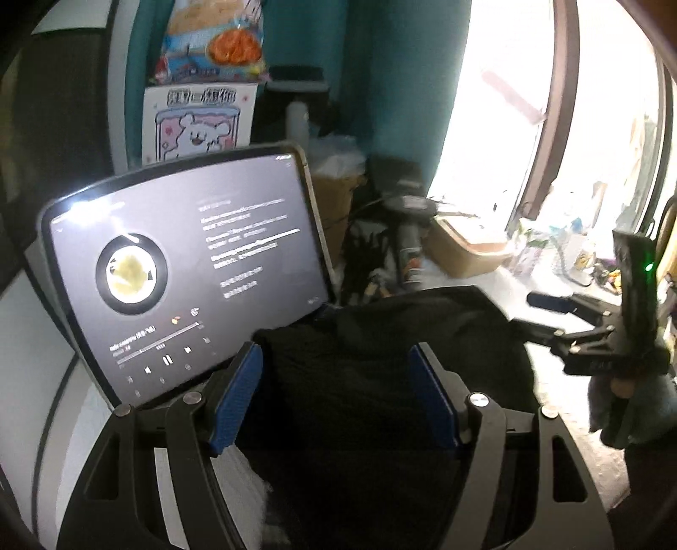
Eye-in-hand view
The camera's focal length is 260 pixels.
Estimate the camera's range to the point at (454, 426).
The depth is 6.2 cm.
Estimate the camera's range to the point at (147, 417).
The depth is 6.1 cm.
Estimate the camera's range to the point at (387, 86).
The depth is 29.2 cm.
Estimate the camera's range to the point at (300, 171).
The depth is 23.3 cm.
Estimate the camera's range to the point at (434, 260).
The depth is 40.0 cm.
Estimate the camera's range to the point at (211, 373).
The depth is 19.3 cm.
